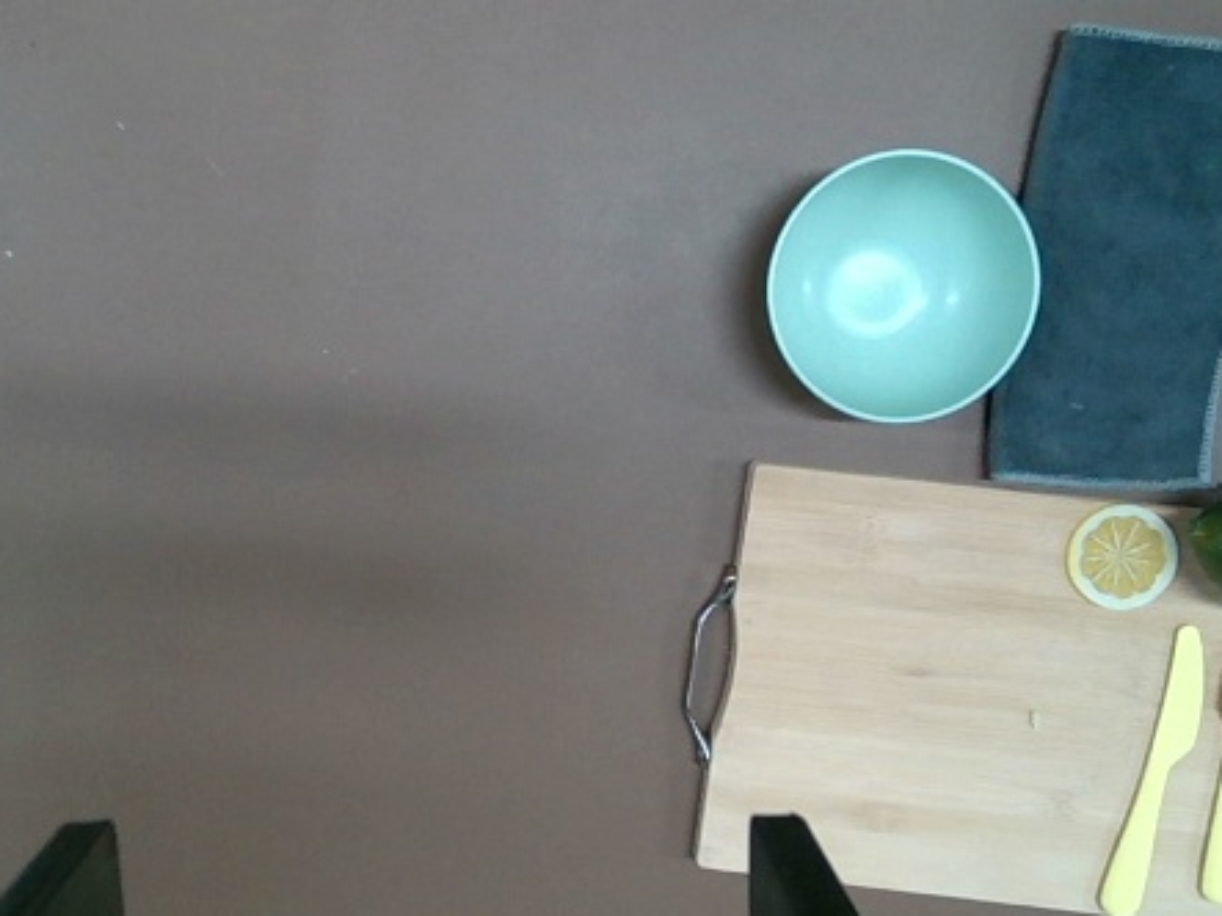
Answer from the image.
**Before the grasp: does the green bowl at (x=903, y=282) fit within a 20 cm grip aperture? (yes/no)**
yes

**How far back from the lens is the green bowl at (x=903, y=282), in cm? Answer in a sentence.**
The distance from the camera to the green bowl at (x=903, y=282) is 56.6 cm.

